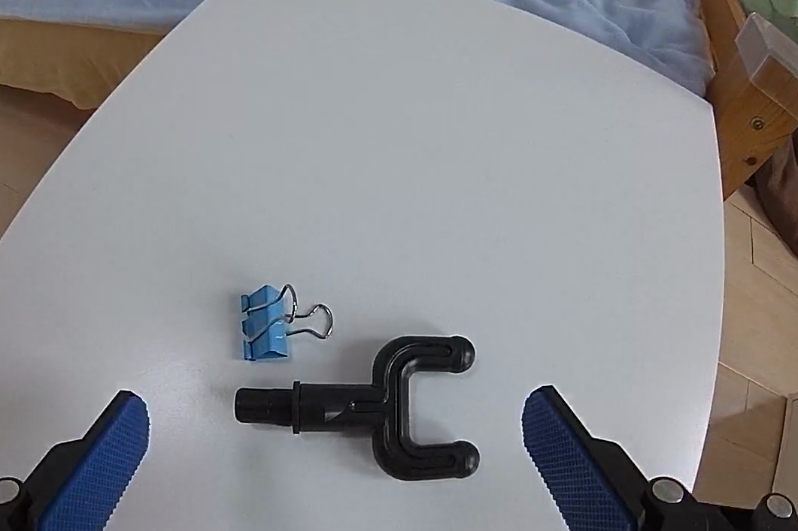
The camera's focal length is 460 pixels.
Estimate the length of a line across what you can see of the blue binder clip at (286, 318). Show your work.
Physical size: about 2.7 cm
Opposite edges: (286, 285), (288, 354)
Apparent size = sqrt((288 - 286)^2 + (354 - 285)^2) = 69 px
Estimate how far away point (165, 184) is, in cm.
20.0
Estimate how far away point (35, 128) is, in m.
0.86
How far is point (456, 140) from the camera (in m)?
0.20
